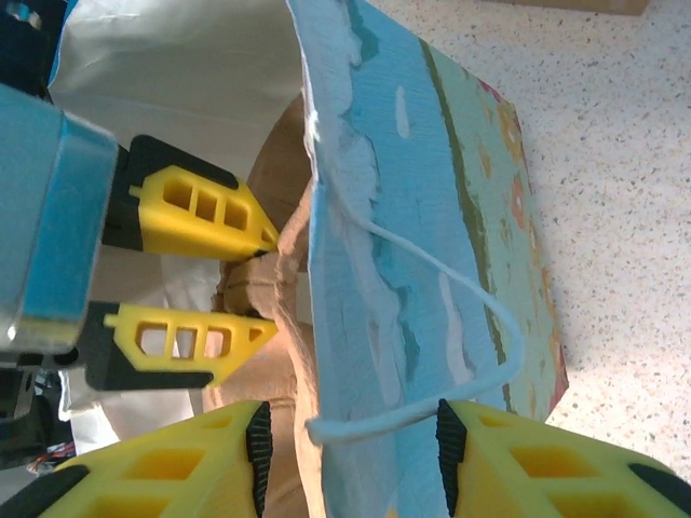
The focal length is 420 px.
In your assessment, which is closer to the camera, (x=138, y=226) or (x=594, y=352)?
(x=138, y=226)

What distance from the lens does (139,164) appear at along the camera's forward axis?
0.445ft

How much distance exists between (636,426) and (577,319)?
83mm

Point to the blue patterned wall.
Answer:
(432, 216)

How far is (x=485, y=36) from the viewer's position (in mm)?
375

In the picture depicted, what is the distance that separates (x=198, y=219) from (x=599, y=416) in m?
0.317

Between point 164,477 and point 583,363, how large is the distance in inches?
12.87

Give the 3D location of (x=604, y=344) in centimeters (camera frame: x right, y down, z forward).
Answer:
(19.3, 6.1, 31.4)

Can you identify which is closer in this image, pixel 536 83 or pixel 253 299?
pixel 253 299

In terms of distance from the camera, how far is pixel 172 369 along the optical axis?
133 millimetres

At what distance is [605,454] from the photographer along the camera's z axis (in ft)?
0.213

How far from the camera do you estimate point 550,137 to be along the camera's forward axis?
344 millimetres

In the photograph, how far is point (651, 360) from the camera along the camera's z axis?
0.301m

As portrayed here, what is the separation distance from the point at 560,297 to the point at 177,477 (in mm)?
324

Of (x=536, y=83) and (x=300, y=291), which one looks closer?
(x=300, y=291)

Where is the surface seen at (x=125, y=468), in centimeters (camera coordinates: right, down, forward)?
(-3.4, 3.1, 6.4)

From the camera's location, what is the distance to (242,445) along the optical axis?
73 mm

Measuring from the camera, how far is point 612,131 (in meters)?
0.325
